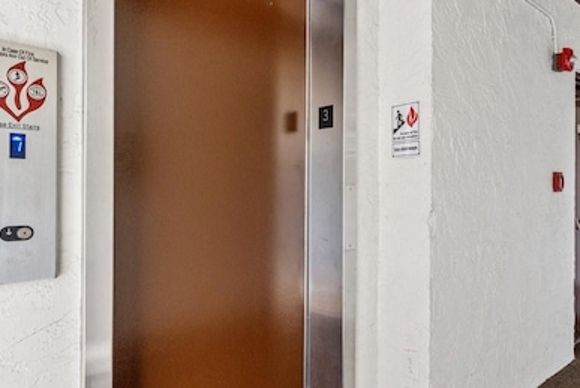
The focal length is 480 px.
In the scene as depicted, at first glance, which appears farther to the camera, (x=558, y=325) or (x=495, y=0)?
(x=558, y=325)

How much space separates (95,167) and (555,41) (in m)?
2.66

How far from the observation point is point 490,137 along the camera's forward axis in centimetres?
223

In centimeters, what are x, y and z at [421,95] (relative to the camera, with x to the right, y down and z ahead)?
(56, -42, 195)

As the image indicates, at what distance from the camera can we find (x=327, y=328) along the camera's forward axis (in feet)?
6.85

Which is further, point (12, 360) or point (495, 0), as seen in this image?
point (495, 0)

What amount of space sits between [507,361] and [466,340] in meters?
0.44

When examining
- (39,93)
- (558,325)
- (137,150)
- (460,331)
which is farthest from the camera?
(558,325)

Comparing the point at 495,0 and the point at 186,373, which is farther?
the point at 495,0

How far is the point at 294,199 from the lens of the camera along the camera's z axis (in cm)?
213

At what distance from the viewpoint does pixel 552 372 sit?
8.98 ft

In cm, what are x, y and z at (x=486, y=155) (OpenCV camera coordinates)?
(96, -19, 221)

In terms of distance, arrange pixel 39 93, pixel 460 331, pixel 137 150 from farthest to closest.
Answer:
pixel 460 331 > pixel 137 150 > pixel 39 93

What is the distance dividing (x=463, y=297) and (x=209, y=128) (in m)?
1.34

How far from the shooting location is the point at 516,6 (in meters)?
2.40

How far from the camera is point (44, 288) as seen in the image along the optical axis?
1.37 m

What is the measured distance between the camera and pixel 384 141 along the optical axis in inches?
83.3

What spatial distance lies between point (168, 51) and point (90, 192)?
0.64 m

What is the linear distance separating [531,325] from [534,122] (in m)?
1.16

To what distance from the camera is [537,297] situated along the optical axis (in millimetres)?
2595

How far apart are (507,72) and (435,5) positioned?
0.68 m

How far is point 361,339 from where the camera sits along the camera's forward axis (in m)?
2.09

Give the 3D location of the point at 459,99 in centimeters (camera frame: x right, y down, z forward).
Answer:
(77, -43, 206)
